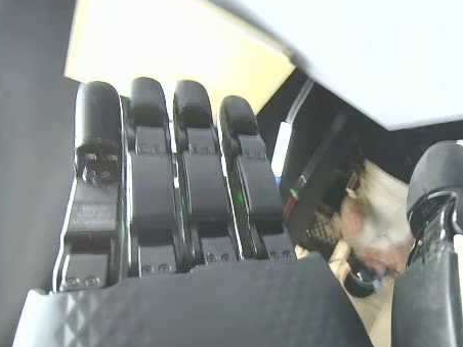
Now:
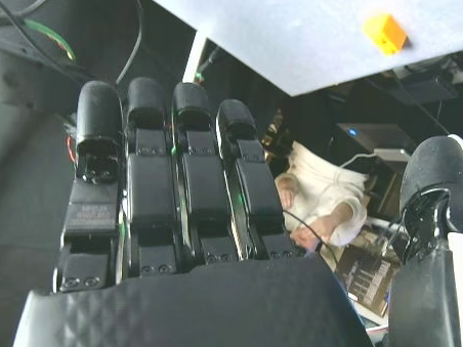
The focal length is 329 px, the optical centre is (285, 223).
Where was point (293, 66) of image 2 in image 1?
[397, 99]
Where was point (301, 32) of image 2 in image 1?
[418, 67]
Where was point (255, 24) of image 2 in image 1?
[362, 57]
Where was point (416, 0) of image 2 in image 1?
out of view
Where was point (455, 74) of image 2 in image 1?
out of view
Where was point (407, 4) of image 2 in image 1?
out of view
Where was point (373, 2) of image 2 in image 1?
out of view
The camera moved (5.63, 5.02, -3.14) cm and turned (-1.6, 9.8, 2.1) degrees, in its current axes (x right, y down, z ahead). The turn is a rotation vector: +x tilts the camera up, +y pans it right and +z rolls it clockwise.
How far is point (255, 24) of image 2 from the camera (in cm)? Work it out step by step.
Same point in image 1: (362, 57)
Lens distortion: too large to triangulate
Depth ≈ 41.8 cm
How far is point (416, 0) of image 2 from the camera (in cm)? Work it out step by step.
Same point in image 1: out of view, so can't triangulate
Depth ≈ 27.2 cm
